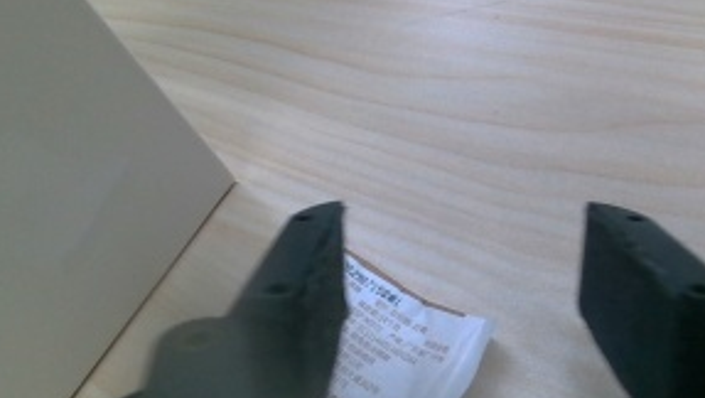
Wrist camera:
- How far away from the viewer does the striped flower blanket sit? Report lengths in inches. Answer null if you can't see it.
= null
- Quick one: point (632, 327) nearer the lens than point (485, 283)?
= Yes.
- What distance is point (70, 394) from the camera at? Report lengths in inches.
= 6.4
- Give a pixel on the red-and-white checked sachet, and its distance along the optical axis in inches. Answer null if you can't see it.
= null
